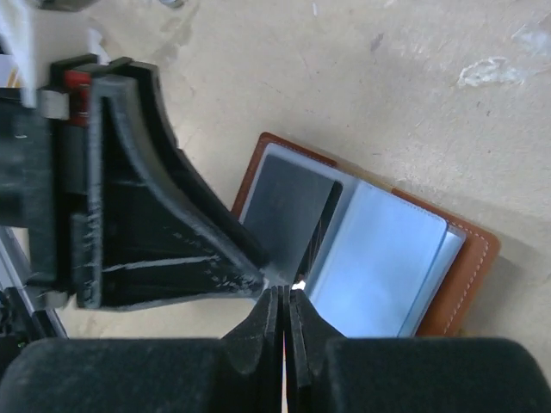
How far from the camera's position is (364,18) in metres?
0.21

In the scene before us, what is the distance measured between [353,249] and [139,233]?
0.338 feet

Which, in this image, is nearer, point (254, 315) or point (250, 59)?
point (254, 315)

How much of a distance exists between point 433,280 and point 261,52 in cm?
18.8

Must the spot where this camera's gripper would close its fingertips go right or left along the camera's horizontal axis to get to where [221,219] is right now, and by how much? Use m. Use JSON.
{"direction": "left", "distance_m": 0.032}

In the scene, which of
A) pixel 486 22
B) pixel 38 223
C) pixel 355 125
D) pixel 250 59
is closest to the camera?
pixel 38 223

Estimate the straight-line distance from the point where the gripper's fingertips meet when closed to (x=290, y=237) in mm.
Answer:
66

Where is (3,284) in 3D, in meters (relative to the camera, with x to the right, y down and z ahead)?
(-0.369, 0.106, 0.514)

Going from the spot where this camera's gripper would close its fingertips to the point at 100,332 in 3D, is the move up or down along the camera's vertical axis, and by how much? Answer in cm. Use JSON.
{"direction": "down", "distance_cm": 9.4}

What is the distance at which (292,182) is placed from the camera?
8.43 inches

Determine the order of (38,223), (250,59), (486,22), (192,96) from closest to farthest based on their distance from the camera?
(38,223)
(486,22)
(250,59)
(192,96)

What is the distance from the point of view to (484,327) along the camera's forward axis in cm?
16.4

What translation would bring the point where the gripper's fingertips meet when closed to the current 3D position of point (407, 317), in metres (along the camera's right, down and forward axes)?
(0.055, 0.022, 0.017)

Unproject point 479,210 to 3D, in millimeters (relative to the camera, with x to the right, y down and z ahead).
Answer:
(95, 2, 169)

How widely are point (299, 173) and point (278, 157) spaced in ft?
0.06

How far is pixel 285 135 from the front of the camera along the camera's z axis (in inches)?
9.52

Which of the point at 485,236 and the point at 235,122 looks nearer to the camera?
the point at 485,236

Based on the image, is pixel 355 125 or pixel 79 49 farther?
pixel 355 125

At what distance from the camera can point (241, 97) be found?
0.27m

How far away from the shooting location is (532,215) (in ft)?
0.51

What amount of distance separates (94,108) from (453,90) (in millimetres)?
159

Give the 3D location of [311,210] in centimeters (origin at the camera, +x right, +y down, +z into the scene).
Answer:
(2.0, 0.2, 20.6)

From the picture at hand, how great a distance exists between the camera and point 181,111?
310 mm

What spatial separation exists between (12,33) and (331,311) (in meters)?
0.18

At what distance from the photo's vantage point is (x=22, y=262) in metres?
0.49

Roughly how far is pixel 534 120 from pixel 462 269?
7.3 centimetres

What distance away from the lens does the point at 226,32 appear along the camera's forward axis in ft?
0.93
